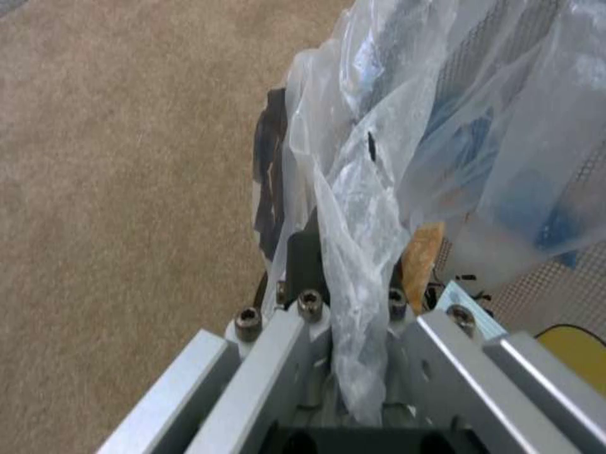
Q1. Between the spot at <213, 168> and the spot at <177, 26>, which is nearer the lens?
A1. The spot at <213, 168>

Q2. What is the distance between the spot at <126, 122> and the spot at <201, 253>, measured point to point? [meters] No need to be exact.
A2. About 0.17 m

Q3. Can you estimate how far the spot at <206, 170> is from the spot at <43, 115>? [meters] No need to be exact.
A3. About 0.20 m

